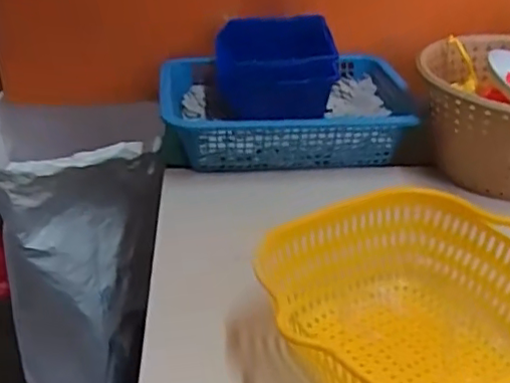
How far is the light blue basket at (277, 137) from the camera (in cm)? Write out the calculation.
Endpoints: (159, 115), (419, 110)
Real size: about 30.5 cm
Apparent size = sqrt((419 - 159)^2 + (115 - 110)^2) = 260 px
Focal length: about 630 px
Depth = focal length * real size / apparent size = 630 * 30.5 / 260 = 73.9 cm
